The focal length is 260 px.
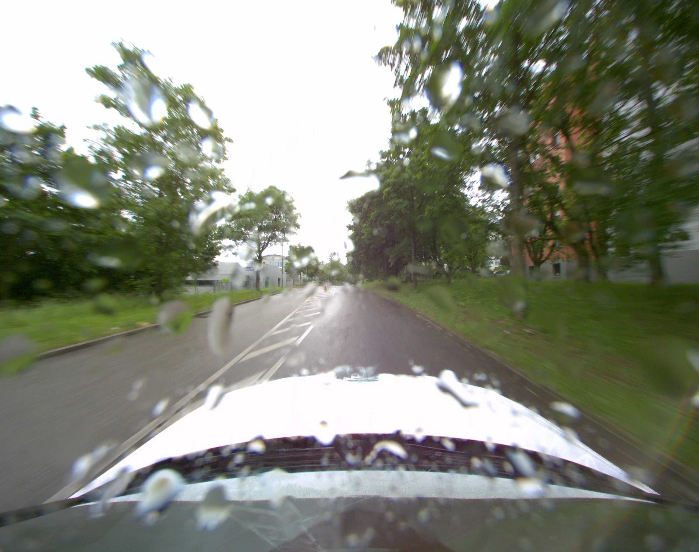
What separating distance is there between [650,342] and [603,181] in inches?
115

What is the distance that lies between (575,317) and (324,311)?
811 centimetres

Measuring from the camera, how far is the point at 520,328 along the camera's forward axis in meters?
5.90

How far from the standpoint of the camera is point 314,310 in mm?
11622

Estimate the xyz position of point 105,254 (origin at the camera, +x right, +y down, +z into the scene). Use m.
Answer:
(-14.49, -1.16, 15.22)

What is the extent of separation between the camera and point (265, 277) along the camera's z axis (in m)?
54.6

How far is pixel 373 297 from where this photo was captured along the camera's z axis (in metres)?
18.9

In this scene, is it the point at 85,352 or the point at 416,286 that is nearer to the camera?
the point at 85,352

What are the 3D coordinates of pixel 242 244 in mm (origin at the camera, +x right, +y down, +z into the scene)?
(-11138, -2899, 25965)

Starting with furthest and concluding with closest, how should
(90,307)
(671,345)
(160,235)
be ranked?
(160,235) → (90,307) → (671,345)

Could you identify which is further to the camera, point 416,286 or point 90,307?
point 416,286

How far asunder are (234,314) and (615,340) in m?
11.3

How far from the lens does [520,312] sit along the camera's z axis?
257 inches

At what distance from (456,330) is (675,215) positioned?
409cm

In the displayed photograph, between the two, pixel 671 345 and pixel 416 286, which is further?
pixel 416 286

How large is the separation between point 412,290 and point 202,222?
14.2 m

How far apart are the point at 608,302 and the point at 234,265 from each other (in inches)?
2165

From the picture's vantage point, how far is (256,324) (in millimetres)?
8194

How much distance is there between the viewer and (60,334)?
20.3ft

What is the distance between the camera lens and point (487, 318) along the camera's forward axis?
7.11 m

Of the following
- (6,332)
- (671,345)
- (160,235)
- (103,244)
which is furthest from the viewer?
(103,244)

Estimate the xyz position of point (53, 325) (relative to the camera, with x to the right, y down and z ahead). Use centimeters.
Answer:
(-775, 130, 674)

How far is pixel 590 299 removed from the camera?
8.15 meters
